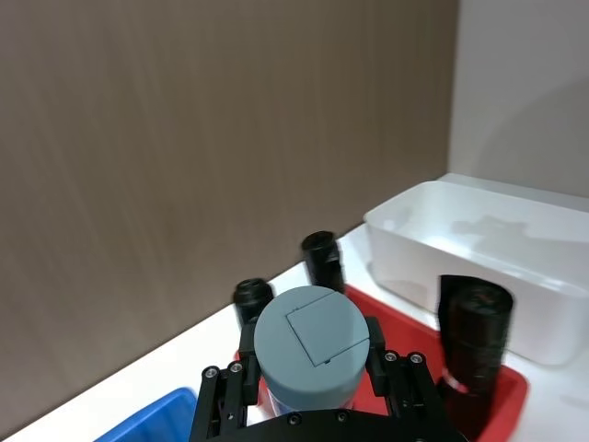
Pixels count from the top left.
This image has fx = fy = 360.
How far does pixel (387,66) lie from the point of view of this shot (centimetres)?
68.3
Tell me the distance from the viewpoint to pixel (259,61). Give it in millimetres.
503
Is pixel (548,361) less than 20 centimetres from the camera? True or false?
false
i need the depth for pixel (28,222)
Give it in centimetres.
37.2
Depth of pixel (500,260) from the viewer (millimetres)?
592
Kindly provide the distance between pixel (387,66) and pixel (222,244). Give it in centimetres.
45.4
